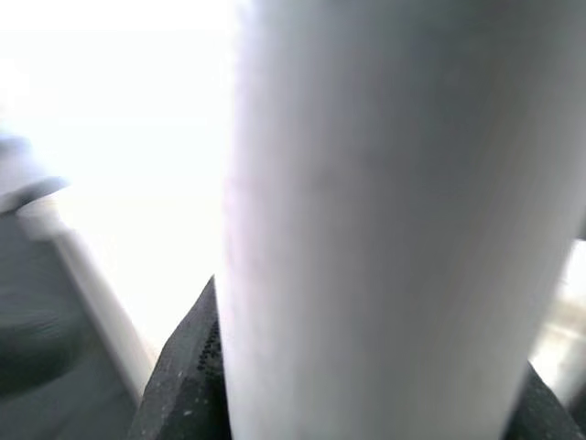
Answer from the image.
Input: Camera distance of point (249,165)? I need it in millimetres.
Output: Around 50 millimeters
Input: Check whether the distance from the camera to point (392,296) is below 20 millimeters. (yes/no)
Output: No
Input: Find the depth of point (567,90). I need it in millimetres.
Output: Around 41 millimeters
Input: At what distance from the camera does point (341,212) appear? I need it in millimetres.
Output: Around 41 millimeters
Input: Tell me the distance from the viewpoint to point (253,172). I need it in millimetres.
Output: Around 49 millimeters
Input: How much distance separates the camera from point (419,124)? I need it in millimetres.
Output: Around 38 millimeters
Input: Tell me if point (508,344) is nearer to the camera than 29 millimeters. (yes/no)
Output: No
